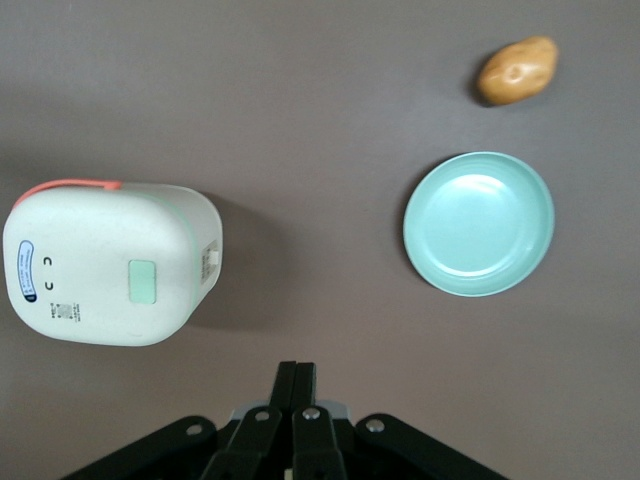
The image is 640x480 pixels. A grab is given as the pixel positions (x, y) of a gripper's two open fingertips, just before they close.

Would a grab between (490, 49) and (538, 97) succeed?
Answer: Yes

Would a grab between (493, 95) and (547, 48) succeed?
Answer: No

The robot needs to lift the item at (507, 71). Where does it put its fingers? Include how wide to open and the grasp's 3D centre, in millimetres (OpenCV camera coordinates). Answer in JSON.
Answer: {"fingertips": [[503, 39], [525, 107]], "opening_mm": 86, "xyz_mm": [235, -206, 473]}

